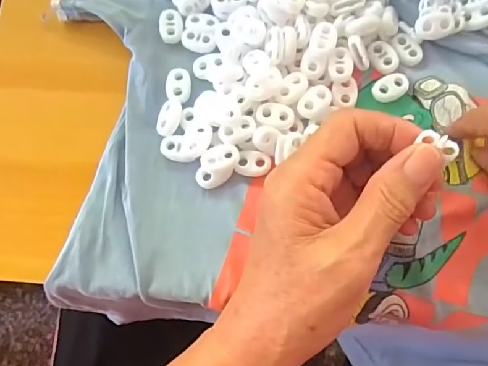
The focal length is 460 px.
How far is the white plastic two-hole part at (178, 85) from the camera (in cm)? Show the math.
Edges: (180, 68), (180, 103)
Physical span ≈ 2.2 cm
Span in the image = 103 - 68 = 35 px
Depth = focal length * physical span / span in the image = 460 * 2.2 / 35 = 28.9 cm
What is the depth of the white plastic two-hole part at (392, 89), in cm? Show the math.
Edges: (371, 88), (408, 88)
Physical span ≈ 2.3 cm
Span in the image = 408 - 371 = 37 px
Depth = focal length * physical span / span in the image = 460 * 2.3 / 37 = 28.6 cm
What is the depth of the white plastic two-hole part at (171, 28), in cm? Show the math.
Edges: (171, 8), (171, 44)
Physical span ≈ 2.2 cm
Span in the image = 44 - 8 = 36 px
Depth = focal length * physical span / span in the image = 460 * 2.2 / 36 = 28.1 cm
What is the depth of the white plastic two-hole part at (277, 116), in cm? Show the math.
Edges: (257, 109), (294, 121)
Physical span ≈ 2.3 cm
Span in the image = sqrt((294 - 257)^2 + (121 - 109)^2) = 39 px
Depth = focal length * physical span / span in the image = 460 * 2.3 / 39 = 27.1 cm
